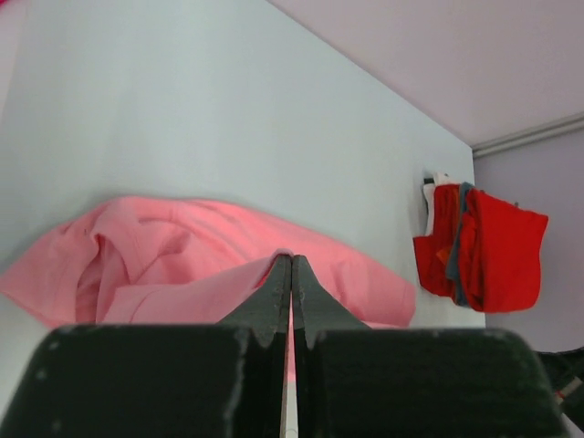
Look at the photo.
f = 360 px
measured depth of the cloth near [182, 265]: 0.351 m.
less depth (the point at [559, 162] vs the point at [463, 276]): The point at [463, 276].
